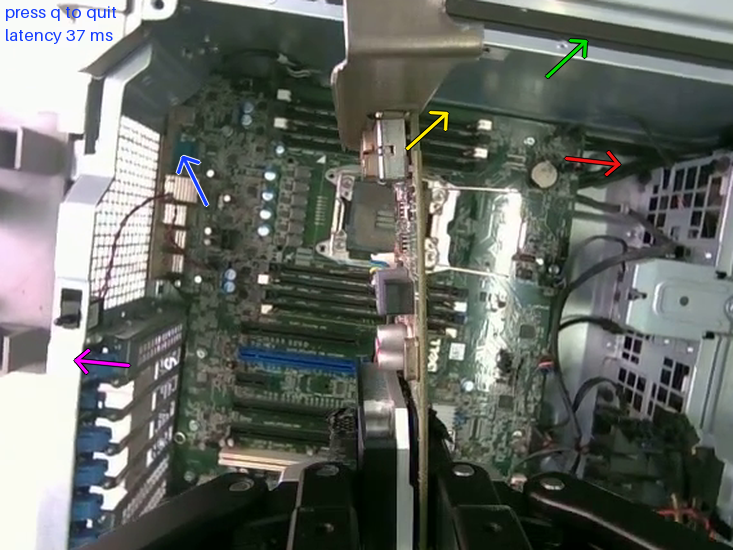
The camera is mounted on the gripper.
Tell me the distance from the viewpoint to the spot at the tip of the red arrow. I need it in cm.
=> about 40.7 cm
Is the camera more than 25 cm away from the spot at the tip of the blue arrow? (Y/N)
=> Y
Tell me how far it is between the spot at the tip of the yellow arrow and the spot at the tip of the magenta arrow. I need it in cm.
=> about 29.1 cm
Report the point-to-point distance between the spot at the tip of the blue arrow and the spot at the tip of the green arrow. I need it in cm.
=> about 27.2 cm
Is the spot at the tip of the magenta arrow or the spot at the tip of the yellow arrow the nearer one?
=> the spot at the tip of the magenta arrow
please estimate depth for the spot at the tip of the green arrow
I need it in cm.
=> about 23.7 cm
